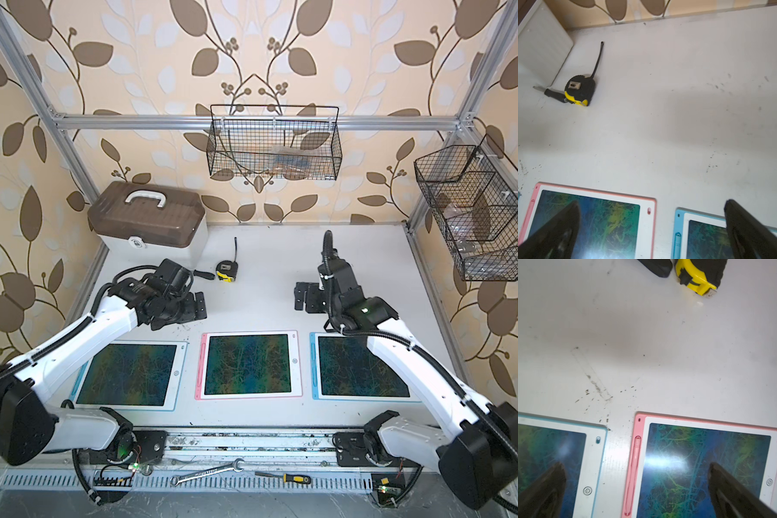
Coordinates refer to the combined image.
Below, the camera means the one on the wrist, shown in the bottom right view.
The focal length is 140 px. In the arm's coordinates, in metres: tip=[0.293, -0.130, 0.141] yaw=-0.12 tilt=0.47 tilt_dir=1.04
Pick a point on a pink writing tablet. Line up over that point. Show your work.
Pink writing tablet: pixel (710, 423)
Where the gripper would land: (619, 418)
Error right in the image: about 0.153 m
Error up in the image: about -0.014 m
Image right, in the arm's axes = (cos(yaw), sin(yaw)) = (cos(-0.12), sin(-0.12)) = (0.993, -0.120)
Image up, in the arm's axes = (-sin(yaw), cos(yaw)) = (0.120, 0.993)
Move = error right * image right + error up * image up = 0.153 * (0.993, -0.120) + (-0.014) * (0.120, 0.993) = (0.150, -0.032) m
Goal = tip + move = (0.293, -0.130) + (0.150, -0.032) = (0.443, -0.162) m
Distance to move = sqrt(0.150^2 + (-0.032)^2) = 0.153 m
Already lined up (within 0.02 m)? 0.153 >= 0.02, so no
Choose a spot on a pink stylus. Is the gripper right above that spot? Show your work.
Pink stylus: pixel (633, 478)
Where the gripper would land: (619, 418)
Error right in the image: about 0.021 m
Error up in the image: about -0.094 m
Image right, in the arm's axes = (cos(yaw), sin(yaw)) = (cos(-0.12), sin(-0.12)) = (0.993, -0.120)
Image up, in the arm's axes = (-sin(yaw), cos(yaw)) = (0.120, 0.993)
Move = error right * image right + error up * image up = 0.021 * (0.993, -0.120) + (-0.094) * (0.120, 0.993) = (0.010, -0.096) m
Goal = tip + move = (0.293, -0.130) + (0.010, -0.096) = (0.303, -0.226) m
Distance to move = sqrt(0.010^2 + (-0.096)^2) = 0.097 m
Lined up (within 0.02 m)? 0.097 >= 0.02, so no
